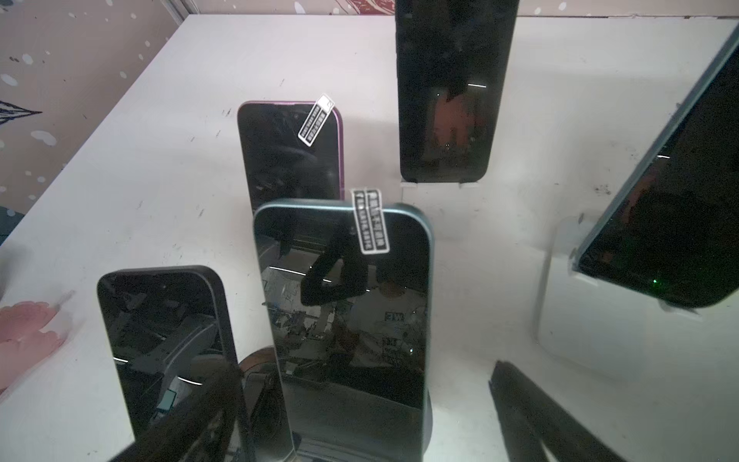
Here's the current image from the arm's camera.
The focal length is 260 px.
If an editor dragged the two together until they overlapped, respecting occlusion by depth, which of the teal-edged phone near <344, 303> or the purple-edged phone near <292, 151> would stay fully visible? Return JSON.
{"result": "the teal-edged phone"}
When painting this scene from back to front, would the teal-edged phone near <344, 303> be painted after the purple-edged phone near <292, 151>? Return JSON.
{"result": "yes"}
